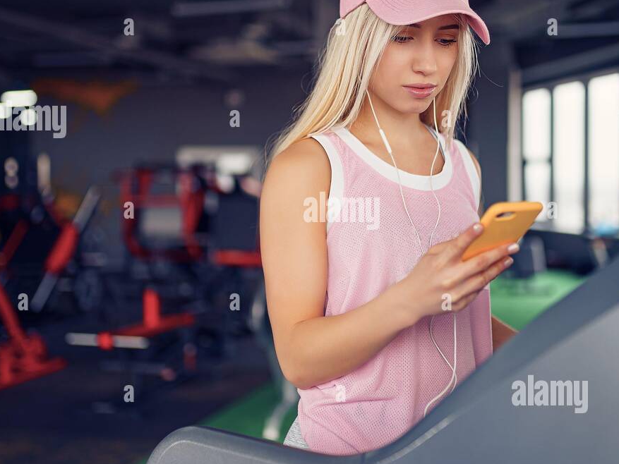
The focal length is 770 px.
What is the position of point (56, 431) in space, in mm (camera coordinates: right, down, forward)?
(-1322, 1046, 4039)

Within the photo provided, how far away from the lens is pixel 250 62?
13.7 meters

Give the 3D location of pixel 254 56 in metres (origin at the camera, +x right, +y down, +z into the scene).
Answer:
(-0.90, -2.88, 12.64)

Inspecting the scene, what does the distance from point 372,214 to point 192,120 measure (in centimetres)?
1423

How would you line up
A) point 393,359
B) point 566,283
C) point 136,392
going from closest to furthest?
point 393,359
point 136,392
point 566,283

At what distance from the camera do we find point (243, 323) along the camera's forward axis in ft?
17.1

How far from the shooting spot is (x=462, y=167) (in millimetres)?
1037

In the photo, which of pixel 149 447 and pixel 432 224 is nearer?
pixel 432 224

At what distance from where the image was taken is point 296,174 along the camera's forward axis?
0.84m

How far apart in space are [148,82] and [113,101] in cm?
80

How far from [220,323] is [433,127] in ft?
19.9

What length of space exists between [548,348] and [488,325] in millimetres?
395

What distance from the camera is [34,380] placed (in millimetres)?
5180

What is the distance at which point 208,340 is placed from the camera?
5.60m

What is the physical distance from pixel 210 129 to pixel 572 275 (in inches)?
296

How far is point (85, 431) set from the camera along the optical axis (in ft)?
13.2

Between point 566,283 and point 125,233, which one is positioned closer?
point 125,233

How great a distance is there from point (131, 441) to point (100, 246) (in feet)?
25.6

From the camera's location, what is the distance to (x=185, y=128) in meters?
14.8

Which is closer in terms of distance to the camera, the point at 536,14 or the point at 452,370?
the point at 452,370

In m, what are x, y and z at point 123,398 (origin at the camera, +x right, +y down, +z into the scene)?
(-1.09, 0.98, 4.52)

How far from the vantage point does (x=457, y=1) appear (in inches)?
32.2

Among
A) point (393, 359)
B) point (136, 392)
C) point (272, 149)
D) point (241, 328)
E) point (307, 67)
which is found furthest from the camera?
point (307, 67)
